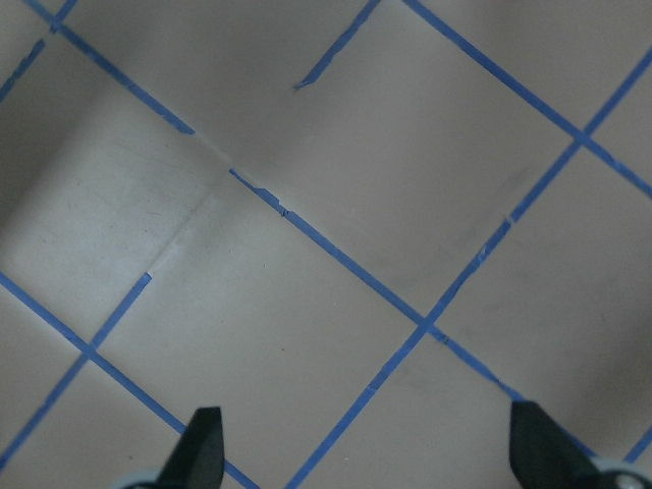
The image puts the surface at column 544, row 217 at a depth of eighteen inches.
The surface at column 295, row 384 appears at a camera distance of nineteen inches.
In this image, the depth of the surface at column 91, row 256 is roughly nineteen inches.
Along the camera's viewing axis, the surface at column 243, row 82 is nineteen inches out.
